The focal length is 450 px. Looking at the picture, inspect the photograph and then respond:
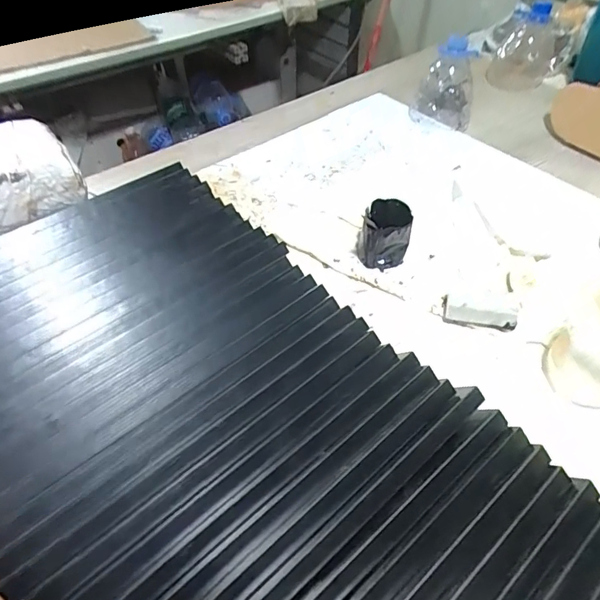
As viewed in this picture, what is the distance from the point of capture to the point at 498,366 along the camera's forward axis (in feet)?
1.510

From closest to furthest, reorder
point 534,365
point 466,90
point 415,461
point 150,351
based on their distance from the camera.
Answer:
point 415,461 < point 150,351 < point 534,365 < point 466,90

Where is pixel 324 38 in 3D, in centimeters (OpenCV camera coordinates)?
(7.1, -75.4, 131.1)

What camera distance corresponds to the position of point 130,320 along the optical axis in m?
0.437

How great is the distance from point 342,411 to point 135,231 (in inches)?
13.19

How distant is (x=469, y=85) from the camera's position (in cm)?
73.4

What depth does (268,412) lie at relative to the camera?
37.1 cm

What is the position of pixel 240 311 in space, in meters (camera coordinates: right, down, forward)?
(-0.058, 0.011, 0.438)

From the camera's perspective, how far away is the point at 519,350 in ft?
1.512

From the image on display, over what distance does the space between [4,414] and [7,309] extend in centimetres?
13.0

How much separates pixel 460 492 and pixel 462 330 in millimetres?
198

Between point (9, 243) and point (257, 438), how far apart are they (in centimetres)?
42.3

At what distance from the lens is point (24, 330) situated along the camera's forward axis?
0.438 m

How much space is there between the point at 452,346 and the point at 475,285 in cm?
7.9

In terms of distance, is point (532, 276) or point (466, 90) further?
point (466, 90)

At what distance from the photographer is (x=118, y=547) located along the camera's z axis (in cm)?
30.9

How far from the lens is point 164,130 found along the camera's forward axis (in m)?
1.873

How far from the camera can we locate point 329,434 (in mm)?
359

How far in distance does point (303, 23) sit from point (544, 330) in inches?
41.87

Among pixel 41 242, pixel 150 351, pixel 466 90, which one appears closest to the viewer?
pixel 150 351

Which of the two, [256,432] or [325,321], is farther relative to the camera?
[325,321]

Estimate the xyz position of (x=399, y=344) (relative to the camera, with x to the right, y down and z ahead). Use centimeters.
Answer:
(10.4, 4.7, 47.6)

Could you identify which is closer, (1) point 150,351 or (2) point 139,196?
(1) point 150,351
